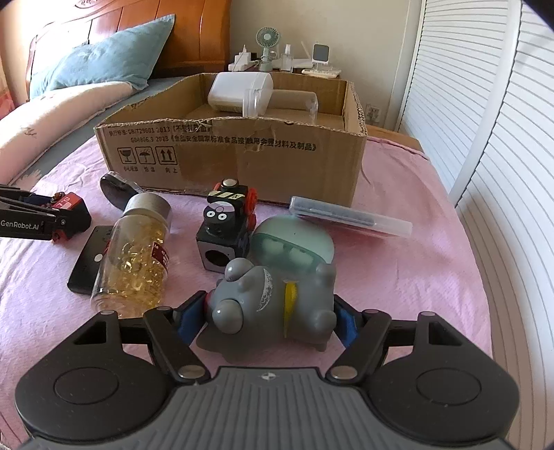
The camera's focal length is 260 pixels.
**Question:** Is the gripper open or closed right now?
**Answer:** The two black fingers look apart, so it seems to be open, at least partly.

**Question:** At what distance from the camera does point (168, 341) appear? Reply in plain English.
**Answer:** Measured from the camera, point (168, 341) is 7.0 cm away.

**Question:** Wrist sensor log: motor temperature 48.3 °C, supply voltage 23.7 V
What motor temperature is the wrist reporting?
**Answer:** 48.3 °C

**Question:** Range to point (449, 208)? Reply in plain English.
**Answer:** Point (449, 208) lies at roughly 24.1 cm from the camera.

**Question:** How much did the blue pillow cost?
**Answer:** The photo can't tell me that.

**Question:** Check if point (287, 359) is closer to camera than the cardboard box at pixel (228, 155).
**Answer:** Yep.

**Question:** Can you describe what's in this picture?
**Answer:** A black gripper reaches over a pink-covered table holding a pile of assorted objects and an open brown box, with a bed and a blue pillow behind.

